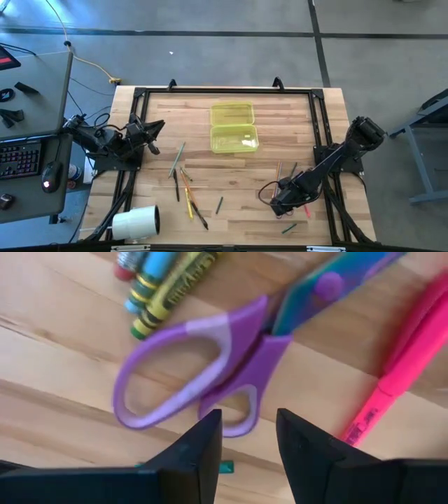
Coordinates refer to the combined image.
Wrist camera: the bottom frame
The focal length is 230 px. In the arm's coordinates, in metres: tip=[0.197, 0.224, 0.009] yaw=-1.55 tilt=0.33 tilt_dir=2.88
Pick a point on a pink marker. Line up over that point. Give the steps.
Pink marker: pixel (396, 374)
Going straight down, the gripper lands at: (251, 393)
Error right in the picture ≈ 0.068 m
Error up in the picture ≈ 0.017 m
Picture right, in the arm's axes = (cos(yaw), sin(yaw)) = (cos(-1.55), sin(-1.55)) = (0.021, -1.000)
Picture up, in the arm's axes = (-sin(yaw), cos(yaw)) = (1.000, 0.021)
Move = error right × picture right + error up × picture up = 0.068 × (0.021, -1.000) + 0.017 × (1.000, 0.021) = (0.018, -0.068) m
Goal = tip + move = (0.197, 0.224) + (0.018, -0.068) = (0.215, 0.156) m
Length of the move = √(0.018² + (-0.068)²) = 0.070 m
Lined up before moving (within 0.02 m)? 0.070 ≥ 0.02, so no
